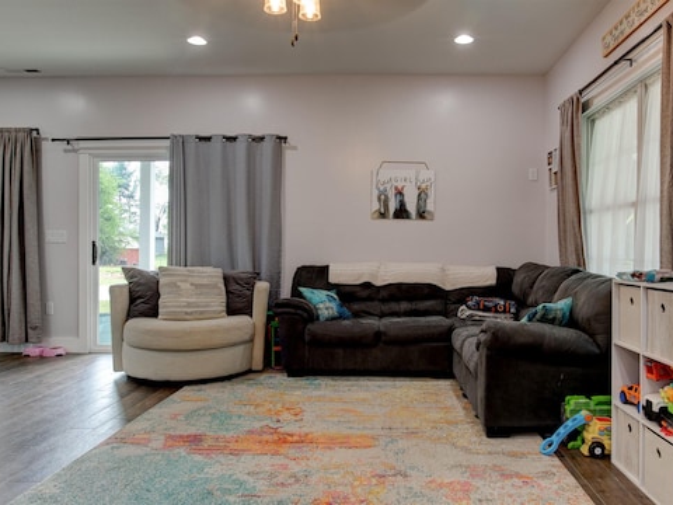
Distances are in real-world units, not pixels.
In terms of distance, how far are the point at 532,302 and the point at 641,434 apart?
1.72 m

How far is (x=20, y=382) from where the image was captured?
4.04m

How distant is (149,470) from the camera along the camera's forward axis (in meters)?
2.35

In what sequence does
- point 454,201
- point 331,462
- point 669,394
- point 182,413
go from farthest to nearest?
1. point 454,201
2. point 182,413
3. point 331,462
4. point 669,394

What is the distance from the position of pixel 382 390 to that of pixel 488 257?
6.17ft

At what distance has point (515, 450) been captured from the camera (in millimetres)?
2490

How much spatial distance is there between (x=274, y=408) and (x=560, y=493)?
179cm

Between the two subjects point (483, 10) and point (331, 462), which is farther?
point (483, 10)

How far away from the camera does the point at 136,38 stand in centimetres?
409

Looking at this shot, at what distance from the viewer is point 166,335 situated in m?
3.84

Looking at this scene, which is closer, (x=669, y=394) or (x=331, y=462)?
(x=669, y=394)

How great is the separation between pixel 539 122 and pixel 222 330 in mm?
3478

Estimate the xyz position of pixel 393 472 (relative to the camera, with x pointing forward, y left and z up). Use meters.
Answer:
(2.27, -0.26, -1.01)

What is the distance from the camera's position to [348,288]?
179 inches

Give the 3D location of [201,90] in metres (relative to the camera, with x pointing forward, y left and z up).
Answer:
(5.00, 1.32, 1.59)

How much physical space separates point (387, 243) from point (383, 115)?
124 centimetres

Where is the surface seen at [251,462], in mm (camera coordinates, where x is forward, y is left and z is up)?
(2422, 403, -1004)

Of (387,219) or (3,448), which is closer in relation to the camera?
(3,448)

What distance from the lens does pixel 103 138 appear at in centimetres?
508

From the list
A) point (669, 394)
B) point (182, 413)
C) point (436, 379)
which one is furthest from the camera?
point (436, 379)

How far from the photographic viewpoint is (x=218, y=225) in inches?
191

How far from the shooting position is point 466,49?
4.10m

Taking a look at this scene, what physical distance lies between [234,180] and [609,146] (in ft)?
10.6
